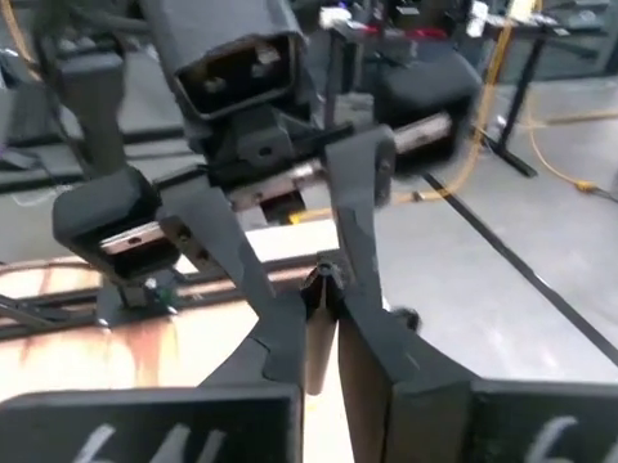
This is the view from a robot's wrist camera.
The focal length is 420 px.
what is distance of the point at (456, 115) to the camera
About 8.0 inches.
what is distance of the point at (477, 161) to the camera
About 128.6 inches.
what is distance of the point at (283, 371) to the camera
About 2.5 inches.
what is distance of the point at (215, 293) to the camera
About 28.1 inches.
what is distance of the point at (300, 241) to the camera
About 33.7 inches.
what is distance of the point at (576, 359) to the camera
About 72.2 inches.
